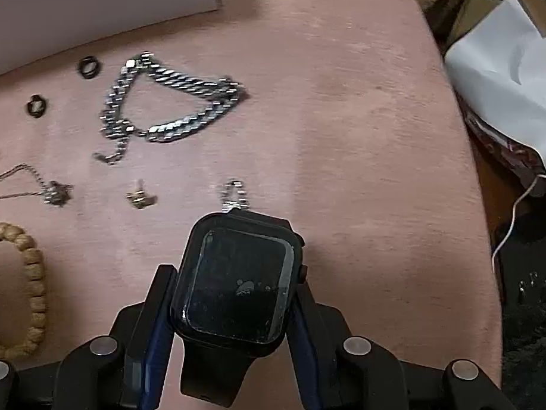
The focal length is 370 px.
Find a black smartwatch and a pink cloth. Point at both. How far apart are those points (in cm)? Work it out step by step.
Black smartwatch: pixel (239, 273), depth ≈ 9.8 cm
Pink cloth: pixel (345, 139), depth ≈ 17.1 cm
Difference in the image plane ≈ 7.0 cm
Depth difference = 17.1 − 9.8 = 7.3 cm
Distance = √(difference in the image plane² + depth difference²) = √(7.0² + 7.3²) = 10.1 cm
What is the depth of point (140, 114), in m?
0.18
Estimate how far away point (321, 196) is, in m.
0.17
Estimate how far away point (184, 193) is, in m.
0.18
